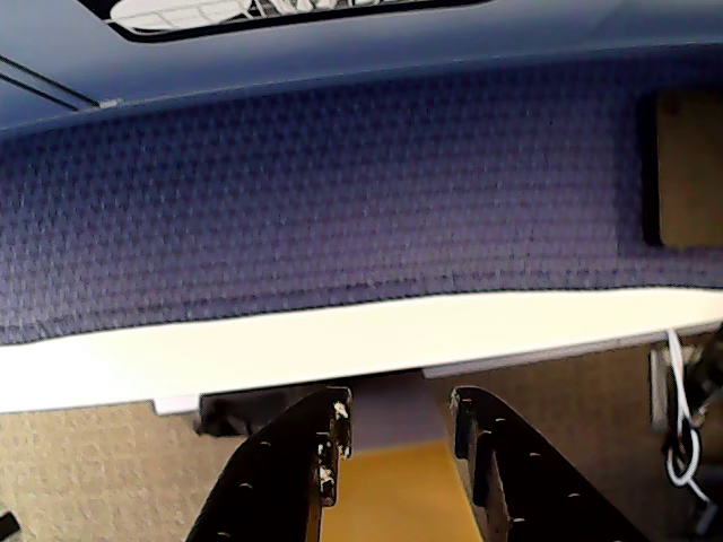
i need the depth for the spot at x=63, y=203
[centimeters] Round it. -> 22 cm
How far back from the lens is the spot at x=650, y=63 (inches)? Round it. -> 9 in
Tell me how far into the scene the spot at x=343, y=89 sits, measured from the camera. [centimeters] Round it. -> 22 cm
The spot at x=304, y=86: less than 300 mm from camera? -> Yes
